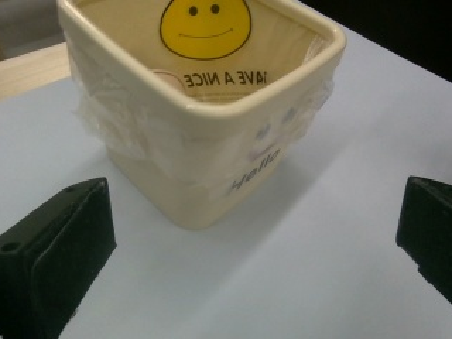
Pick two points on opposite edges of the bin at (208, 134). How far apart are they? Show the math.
True span ~ 19.2 cm
Edge pixels: (79, 114), (315, 114)
Apparent span = 315 - 79 = 236 px
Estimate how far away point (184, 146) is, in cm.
17.4
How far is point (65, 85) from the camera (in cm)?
35.6
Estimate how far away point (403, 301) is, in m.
0.26
